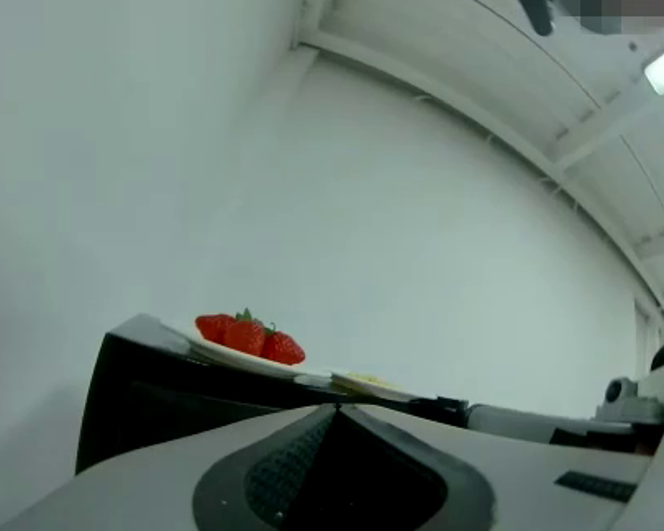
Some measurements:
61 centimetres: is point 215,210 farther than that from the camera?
Yep.
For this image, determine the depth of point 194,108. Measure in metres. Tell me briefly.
In camera coordinates, point 194,108 has a depth of 0.687 metres.
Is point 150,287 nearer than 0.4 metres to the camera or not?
Nope.
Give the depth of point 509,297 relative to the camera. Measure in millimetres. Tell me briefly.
The camera sees point 509,297 at a depth of 1173 millimetres.
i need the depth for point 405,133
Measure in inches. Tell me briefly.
In camera coordinates, point 405,133 has a depth of 50.9 inches.
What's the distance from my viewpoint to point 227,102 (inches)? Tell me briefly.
Point 227,102 appears at a camera distance of 34.1 inches.
